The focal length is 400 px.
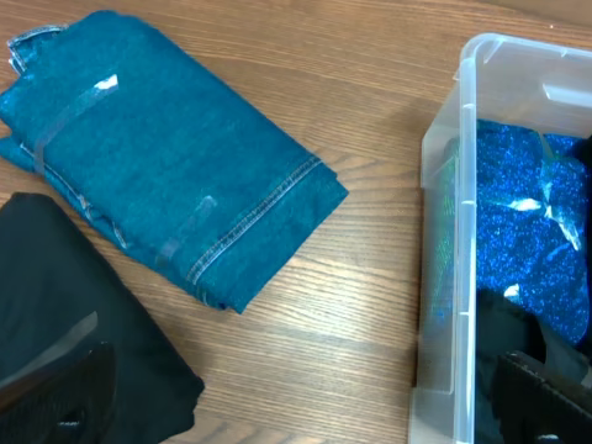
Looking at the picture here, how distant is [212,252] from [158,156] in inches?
4.03

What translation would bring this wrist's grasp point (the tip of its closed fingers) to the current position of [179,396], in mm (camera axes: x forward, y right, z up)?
(221, -94, -103)

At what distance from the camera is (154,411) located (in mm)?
311

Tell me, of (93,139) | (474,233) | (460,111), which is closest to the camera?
(474,233)

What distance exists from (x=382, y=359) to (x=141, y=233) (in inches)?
9.88

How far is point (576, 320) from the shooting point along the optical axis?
371 mm

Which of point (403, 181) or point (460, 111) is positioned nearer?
point (460, 111)

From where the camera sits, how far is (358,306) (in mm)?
394

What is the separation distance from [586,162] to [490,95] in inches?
4.74

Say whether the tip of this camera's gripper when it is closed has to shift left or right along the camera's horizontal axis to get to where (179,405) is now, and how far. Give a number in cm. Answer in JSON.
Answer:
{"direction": "left", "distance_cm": 9.3}

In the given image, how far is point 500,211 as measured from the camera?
1.232 ft

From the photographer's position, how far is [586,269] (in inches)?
14.69

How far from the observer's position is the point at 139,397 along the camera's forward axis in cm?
31.2

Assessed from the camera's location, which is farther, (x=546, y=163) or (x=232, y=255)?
(x=546, y=163)

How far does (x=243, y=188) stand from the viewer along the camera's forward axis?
14.25 inches

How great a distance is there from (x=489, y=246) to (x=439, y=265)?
5.6 cm

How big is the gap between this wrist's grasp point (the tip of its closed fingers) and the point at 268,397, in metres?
0.300

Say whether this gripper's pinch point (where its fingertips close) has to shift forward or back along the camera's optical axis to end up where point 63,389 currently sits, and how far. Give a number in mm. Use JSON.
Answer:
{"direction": "back", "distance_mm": 18}

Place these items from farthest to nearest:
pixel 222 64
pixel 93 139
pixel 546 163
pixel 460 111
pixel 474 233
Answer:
pixel 222 64, pixel 546 163, pixel 93 139, pixel 460 111, pixel 474 233

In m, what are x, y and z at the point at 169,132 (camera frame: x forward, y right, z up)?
(0.367, -0.115, 0.081)

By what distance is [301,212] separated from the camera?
1.218ft

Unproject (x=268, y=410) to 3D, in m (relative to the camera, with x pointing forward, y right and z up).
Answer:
(0.363, -0.025, -0.171)

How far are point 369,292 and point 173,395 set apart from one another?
20.0 cm

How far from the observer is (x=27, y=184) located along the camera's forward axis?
40.1cm

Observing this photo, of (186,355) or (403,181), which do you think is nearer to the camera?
(186,355)

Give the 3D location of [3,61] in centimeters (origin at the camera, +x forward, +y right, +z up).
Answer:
(43.4, -31.3, 17.2)

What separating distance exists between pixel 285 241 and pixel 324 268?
6.6cm
